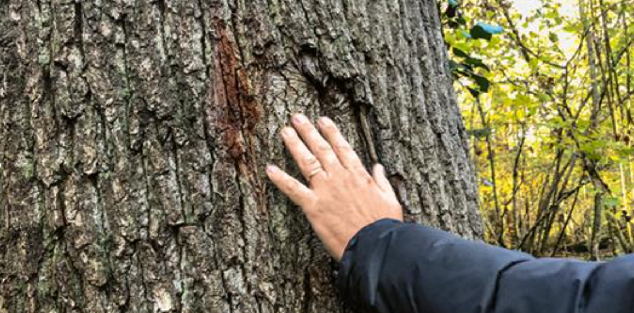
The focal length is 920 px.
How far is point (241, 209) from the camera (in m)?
1.16
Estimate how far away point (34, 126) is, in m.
1.18
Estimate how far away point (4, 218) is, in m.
1.20
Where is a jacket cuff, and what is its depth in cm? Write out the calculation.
Position in the image: (361, 252)
Edges: (338, 288), (385, 218)
Apparent size = sqrt((385 - 338)**2 + (288 - 218)**2) = 84 px
True size ~ 10.5 cm
Depth = focal length * true size / apparent size = 920 * 10.5 / 84 = 115.0 cm
